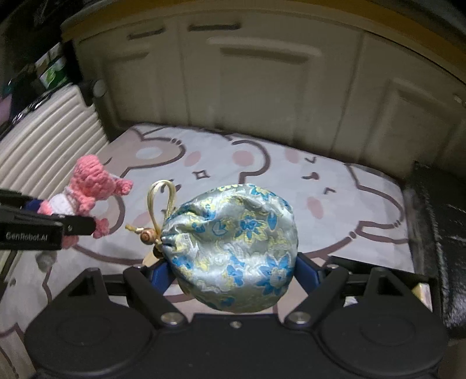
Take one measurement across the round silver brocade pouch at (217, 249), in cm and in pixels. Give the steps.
Physical span ≈ 7.9 cm
Opposite edges: (162, 253), (298, 245)
Span in pixels = √((298 - 162)² + (253 - 245)²) = 136 px
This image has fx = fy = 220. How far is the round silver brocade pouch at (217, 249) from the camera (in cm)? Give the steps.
Depth = focal length · physical span / span in pixels = 220 · 7.9 / 136 = 12.8 cm
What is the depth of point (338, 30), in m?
0.250
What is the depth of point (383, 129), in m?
0.358
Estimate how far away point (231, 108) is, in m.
0.454
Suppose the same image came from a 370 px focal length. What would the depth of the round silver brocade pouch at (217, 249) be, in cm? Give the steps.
Depth = focal length · physical span / span in pixels = 370 · 7.9 / 136 = 21.5 cm
